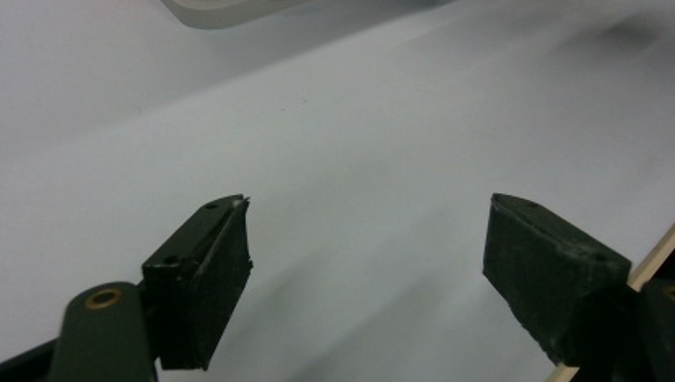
Query: Is point (x=532, y=343) or point (x=65, y=119) the nearer one? Use a full sentence.
Result: Comparing point (x=532, y=343) with point (x=65, y=119), the nearer to the camera is point (x=532, y=343).
Query: I'd like the distance from the camera to point (x=335, y=246). In centimeters, please. Use a full sentence.
Result: The camera's distance to point (x=335, y=246) comes out to 12.9 cm.
Query: In this picture, how far from the camera is point (x=383, y=39), in centimeters? Use a full sentence.
Result: Point (x=383, y=39) sits 21.3 cm from the camera.
